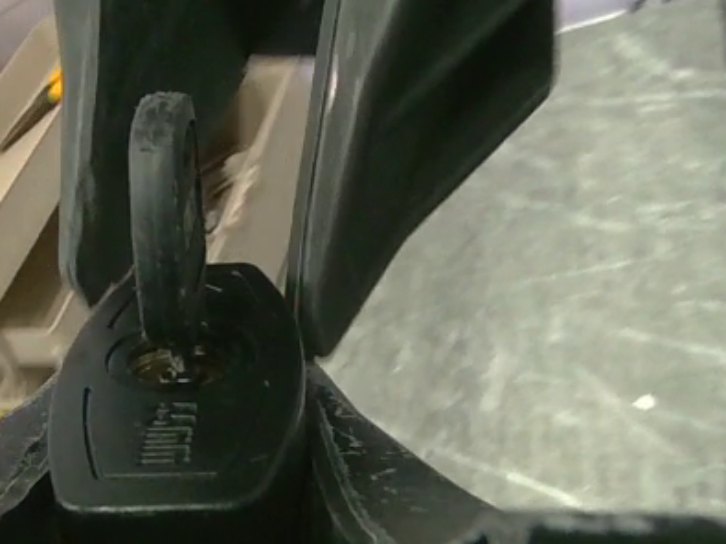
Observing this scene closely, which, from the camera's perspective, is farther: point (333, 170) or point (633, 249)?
point (633, 249)

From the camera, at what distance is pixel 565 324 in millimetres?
603

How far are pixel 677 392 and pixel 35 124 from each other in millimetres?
608

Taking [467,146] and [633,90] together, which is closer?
[467,146]

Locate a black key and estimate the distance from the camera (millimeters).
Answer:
(164, 221), 85 millimeters

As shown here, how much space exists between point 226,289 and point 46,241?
58.0cm

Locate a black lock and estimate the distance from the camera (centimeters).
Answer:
(181,465), 8.3 centimeters

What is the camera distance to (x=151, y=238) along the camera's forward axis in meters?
0.086

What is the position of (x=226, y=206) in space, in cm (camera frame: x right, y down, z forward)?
(-12.0, -5.7, 68.3)

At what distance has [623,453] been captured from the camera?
0.524m

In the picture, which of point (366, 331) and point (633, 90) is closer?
point (366, 331)

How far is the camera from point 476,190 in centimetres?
73.2

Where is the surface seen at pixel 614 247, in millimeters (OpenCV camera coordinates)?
(184, -19, 630)

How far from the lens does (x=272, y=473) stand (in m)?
0.084

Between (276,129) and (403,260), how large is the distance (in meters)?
0.181

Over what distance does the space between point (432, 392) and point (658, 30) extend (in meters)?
0.407

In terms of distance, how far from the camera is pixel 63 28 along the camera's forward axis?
5.41 inches

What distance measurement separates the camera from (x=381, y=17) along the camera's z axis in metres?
0.117

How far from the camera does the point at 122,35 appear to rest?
139mm
